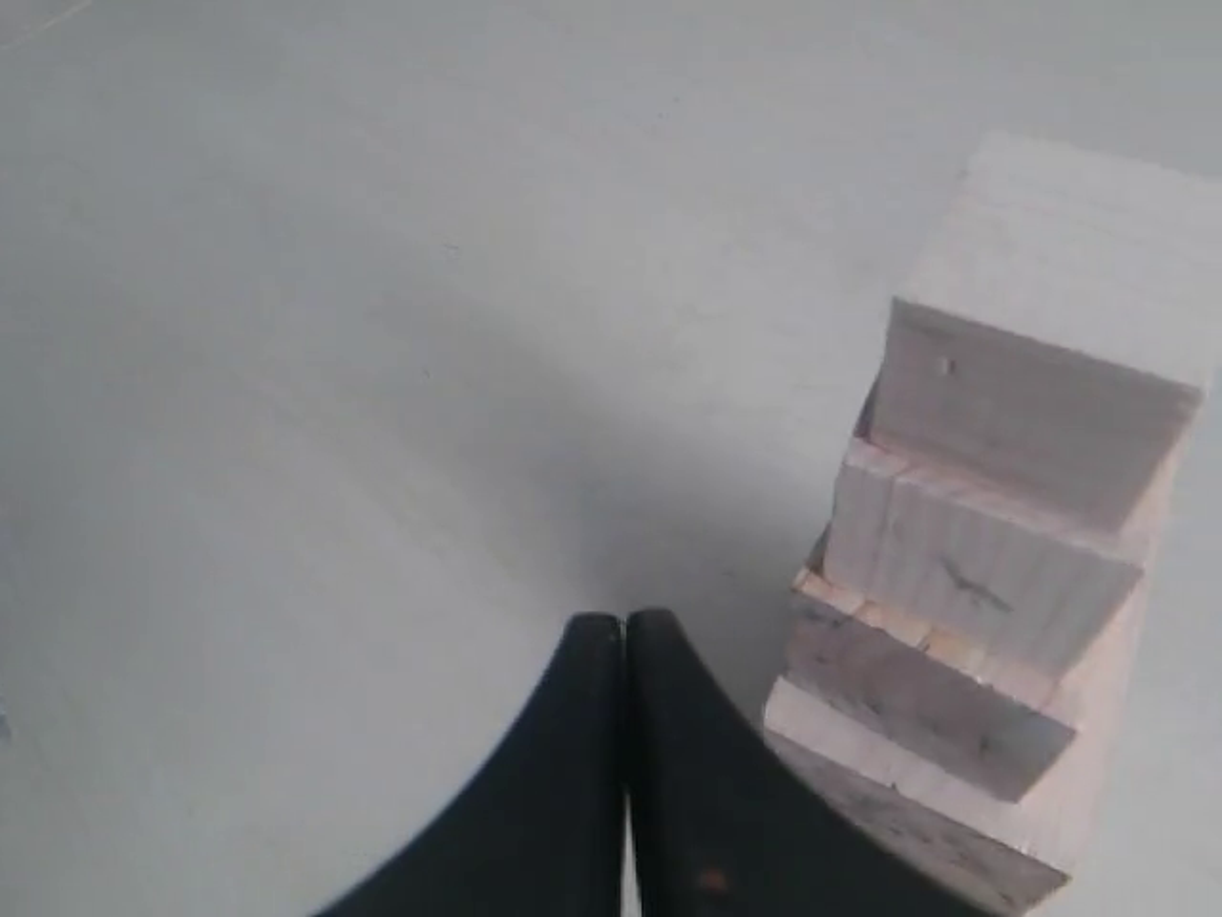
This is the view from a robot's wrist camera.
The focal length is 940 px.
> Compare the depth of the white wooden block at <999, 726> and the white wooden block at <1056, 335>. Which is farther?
The white wooden block at <999, 726>
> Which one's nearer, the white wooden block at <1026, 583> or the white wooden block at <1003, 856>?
The white wooden block at <1026, 583>
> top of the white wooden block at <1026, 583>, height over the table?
7.5 inches
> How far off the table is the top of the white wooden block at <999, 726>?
5.5 inches
